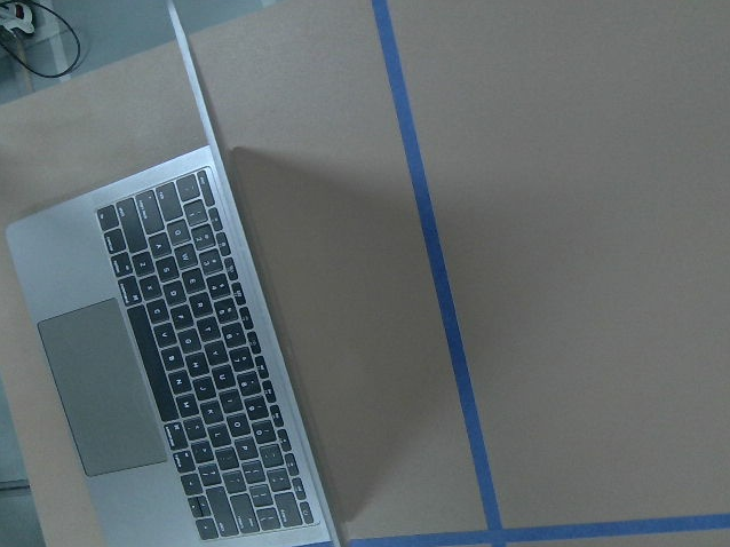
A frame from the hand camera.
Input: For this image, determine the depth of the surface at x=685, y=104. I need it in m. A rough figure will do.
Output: Around 0.32m
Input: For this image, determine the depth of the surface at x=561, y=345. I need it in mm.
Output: Around 352mm
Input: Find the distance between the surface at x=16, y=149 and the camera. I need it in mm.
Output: Around 441mm
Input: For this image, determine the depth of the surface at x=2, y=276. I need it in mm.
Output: Around 451mm
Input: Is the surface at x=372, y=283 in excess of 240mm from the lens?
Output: Yes
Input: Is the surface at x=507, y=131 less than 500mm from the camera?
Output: Yes
